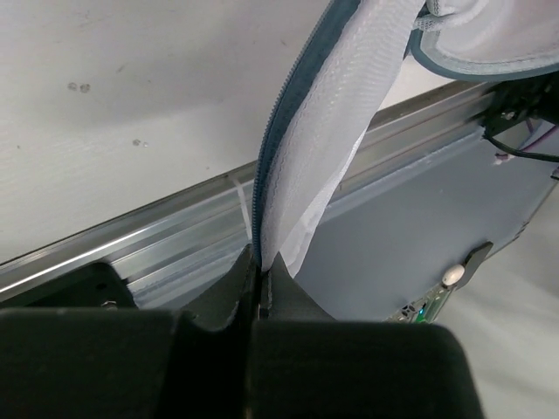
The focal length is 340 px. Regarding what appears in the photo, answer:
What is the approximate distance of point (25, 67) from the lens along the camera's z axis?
0.483ft

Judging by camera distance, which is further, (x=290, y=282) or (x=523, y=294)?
(x=523, y=294)

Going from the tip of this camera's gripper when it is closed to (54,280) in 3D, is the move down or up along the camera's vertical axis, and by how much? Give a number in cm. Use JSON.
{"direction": "down", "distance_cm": 2.8}

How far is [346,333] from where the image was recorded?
1.29 inches

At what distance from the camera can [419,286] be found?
27.02 inches

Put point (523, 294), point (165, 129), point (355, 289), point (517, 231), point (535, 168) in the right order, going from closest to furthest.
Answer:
point (165, 129)
point (355, 289)
point (535, 168)
point (517, 231)
point (523, 294)

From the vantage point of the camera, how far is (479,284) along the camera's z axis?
1.122 metres

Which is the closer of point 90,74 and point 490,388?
point 90,74

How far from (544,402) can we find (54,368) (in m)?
1.485

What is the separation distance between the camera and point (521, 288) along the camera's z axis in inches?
39.46

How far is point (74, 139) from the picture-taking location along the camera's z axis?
17.6 centimetres

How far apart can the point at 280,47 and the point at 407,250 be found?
1.325ft

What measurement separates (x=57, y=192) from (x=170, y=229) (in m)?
0.077

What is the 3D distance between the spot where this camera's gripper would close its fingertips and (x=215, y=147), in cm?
10.2

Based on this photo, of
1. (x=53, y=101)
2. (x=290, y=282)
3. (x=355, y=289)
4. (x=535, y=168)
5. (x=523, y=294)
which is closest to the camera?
(x=290, y=282)

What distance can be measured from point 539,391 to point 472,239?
31.42 inches

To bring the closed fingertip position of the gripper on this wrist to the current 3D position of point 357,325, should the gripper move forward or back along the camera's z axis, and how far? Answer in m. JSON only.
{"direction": "back", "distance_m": 0.116}

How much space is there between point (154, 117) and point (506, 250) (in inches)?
43.40

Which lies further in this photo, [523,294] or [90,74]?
[523,294]

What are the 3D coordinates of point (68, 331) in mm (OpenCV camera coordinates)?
(-20, 12, 33)

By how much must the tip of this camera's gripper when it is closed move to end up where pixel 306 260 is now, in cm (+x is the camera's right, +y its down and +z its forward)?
(3.7, 3.6, 22.8)

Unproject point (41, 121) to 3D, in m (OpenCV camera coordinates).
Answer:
(-0.114, -0.043, 0.163)

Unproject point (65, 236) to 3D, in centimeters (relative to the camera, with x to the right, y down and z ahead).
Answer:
(-13.1, 1.6, 20.9)

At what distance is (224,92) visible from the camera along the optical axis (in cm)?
20.3

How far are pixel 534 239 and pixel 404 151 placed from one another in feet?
2.679

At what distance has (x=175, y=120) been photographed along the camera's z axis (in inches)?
7.81

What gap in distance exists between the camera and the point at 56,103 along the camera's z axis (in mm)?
161
